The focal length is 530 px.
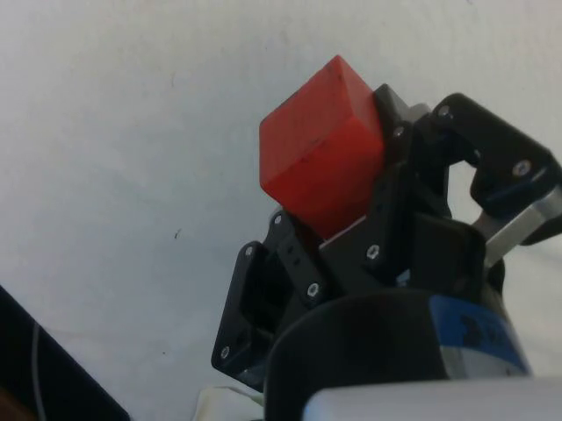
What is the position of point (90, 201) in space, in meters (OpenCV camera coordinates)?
(-0.189, -0.019, 0.529)

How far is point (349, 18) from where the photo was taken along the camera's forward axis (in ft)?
1.309

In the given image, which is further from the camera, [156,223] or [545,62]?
[156,223]

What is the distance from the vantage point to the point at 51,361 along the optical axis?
0.722 m

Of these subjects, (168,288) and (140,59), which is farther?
(168,288)

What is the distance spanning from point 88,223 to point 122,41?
8.09 inches

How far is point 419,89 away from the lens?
433 millimetres

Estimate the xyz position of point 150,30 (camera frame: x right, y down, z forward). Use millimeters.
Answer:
(-101, -146, 411)

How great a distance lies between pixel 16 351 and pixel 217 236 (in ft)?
1.222

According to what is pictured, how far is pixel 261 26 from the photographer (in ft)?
1.330

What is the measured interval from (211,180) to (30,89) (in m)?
0.169

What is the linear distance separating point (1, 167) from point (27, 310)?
0.215 metres

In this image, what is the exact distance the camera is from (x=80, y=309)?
0.640 meters

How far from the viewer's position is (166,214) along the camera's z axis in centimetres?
53.5

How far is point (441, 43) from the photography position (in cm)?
40.8

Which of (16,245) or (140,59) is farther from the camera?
(16,245)

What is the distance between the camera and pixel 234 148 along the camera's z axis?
48.0cm
